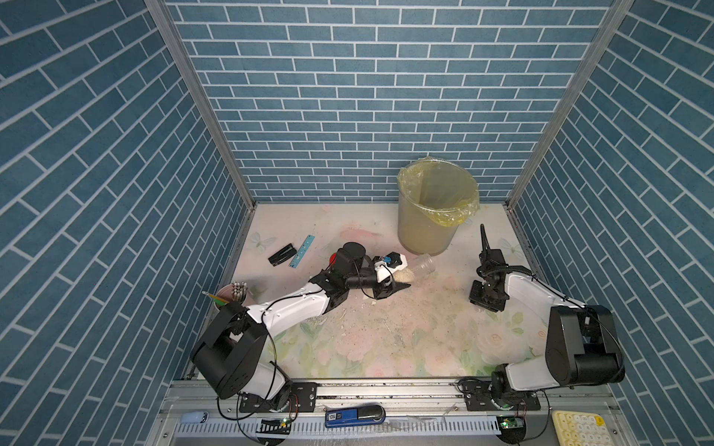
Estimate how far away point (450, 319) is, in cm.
90.1
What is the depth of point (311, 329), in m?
0.88
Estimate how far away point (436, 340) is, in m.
0.86
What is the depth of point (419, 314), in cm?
91.2
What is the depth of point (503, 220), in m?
1.19
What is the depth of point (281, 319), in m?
0.50
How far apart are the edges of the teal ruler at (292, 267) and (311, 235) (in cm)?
15.5
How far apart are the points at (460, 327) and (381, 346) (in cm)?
26.4
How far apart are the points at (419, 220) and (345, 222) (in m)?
0.40
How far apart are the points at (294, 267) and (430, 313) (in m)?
0.52
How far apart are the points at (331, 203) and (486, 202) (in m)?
0.72
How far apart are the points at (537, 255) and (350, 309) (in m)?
0.78
